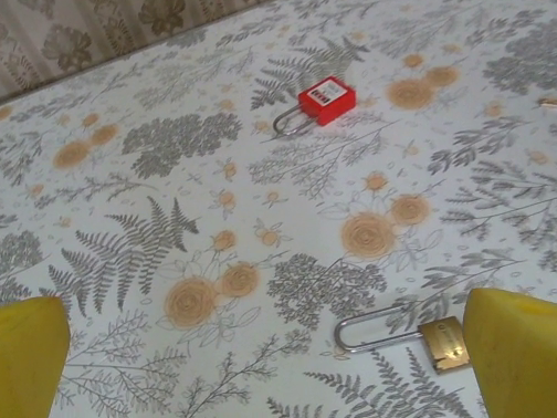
> So to get the small brass padlock at (443, 343) to the red padlock at (325, 101), are we moving it closer to the camera or farther from the camera?
farther
> Should the gripper move right or left so that it ends up farther from the red padlock at (325, 101)?
left
> Which vertical direction in the image is the red padlock at (325, 101) from the small brass padlock at (443, 343)? Answer up or down.
up
